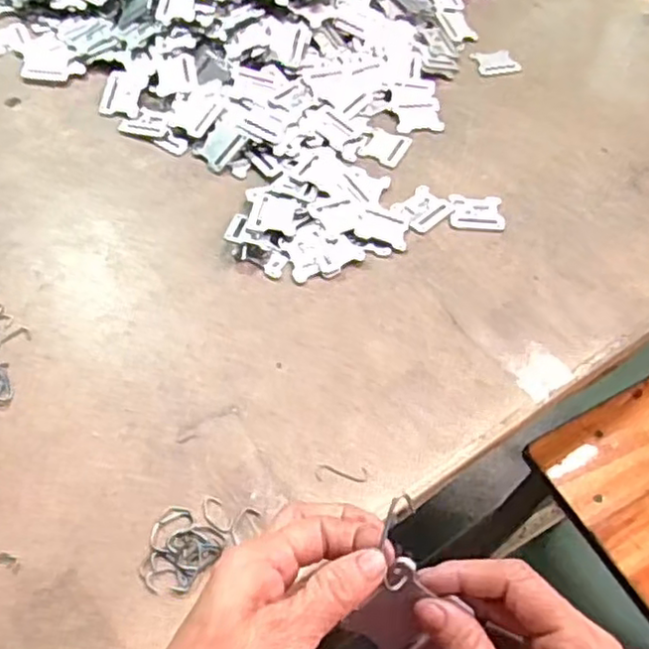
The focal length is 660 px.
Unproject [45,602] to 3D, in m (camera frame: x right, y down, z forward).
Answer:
(-0.180, 0.180, 0.426)

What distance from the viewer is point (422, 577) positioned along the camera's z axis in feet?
0.957

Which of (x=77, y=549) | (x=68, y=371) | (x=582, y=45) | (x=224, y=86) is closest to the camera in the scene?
(x=77, y=549)

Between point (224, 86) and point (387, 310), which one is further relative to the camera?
point (224, 86)

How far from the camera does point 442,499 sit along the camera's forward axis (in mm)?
1341

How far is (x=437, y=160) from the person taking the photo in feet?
2.258

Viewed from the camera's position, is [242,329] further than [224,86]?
No

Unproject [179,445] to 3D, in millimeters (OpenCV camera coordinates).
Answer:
(-108, 90, 492)

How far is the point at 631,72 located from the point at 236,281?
1.870ft

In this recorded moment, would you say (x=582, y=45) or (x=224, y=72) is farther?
(x=582, y=45)

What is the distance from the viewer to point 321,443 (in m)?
0.501

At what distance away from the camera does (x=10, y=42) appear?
766 mm

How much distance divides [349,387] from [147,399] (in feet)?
0.522

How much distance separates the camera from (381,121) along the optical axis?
0.715 meters

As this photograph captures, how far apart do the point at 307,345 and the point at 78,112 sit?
0.384 metres

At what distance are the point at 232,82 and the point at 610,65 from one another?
46.3 centimetres

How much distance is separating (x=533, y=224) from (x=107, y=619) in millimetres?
493

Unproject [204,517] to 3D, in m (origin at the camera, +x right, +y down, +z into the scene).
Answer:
(-0.084, 0.135, 0.462)

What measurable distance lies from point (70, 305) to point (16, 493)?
167mm

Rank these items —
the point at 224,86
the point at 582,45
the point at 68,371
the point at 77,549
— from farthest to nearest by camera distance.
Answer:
the point at 582,45
the point at 224,86
the point at 68,371
the point at 77,549

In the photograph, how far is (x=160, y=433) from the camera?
49.7 cm

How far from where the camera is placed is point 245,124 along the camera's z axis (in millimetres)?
673

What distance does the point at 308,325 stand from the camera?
56.2 cm
